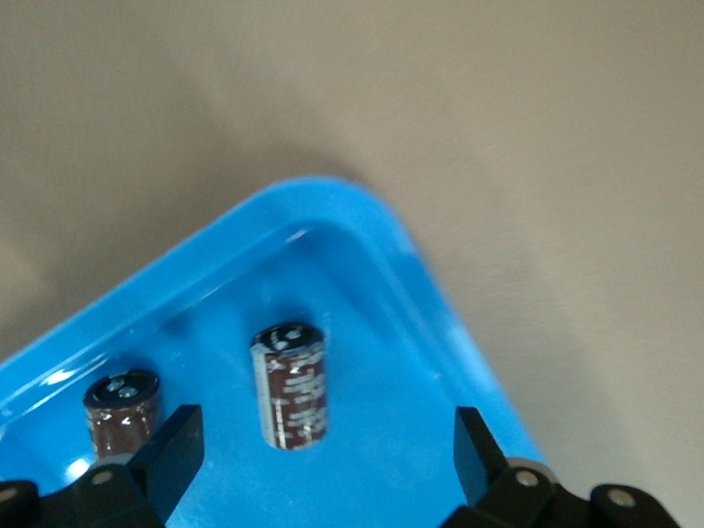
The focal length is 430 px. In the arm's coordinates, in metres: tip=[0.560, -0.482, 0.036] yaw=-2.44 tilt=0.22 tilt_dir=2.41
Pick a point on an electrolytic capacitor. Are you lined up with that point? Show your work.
Electrolytic capacitor: at (290, 385)
Where the gripper would land: (330, 392)
Error right in the picture ≈ -0.015 m
Error up in the picture ≈ 0.013 m
Picture right, in the arm's axes = (cos(yaw), sin(yaw)) = (cos(-2.44), sin(-2.44)) = (-0.764, -0.645)
Picture up, in the arm's axes = (-sin(yaw), cos(yaw)) = (0.645, -0.764)
Move = error right × picture right + error up × picture up = -0.015 × (-0.764, -0.645) + 0.013 × (0.645, -0.764) = (0.020, 0.000) m
Target = tip + move = (0.560, -0.482) + (0.020, 0.000) = (0.580, -0.482) m
Length of the move = √(0.020² + 0.000²) = 0.02000 m
Lined up (within 0.02 m)? 0.02000 ≥ 0.02, so no
